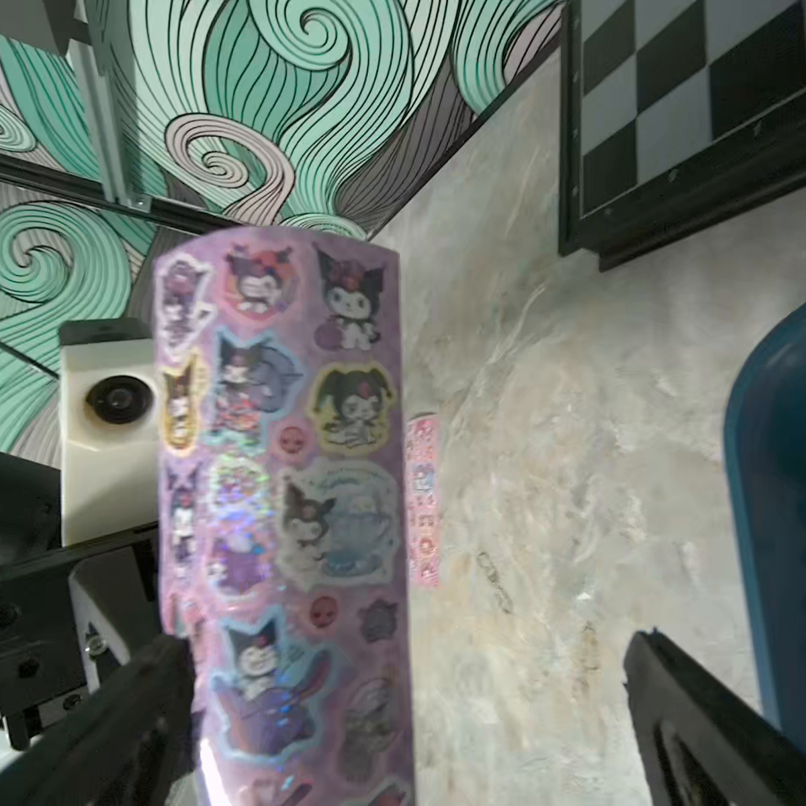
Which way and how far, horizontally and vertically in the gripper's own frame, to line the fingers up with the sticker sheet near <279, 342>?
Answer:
left: 1.1 in, up: 2.1 in
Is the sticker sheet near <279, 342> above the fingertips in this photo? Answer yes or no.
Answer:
yes
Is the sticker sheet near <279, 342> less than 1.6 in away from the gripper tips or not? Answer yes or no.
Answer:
no
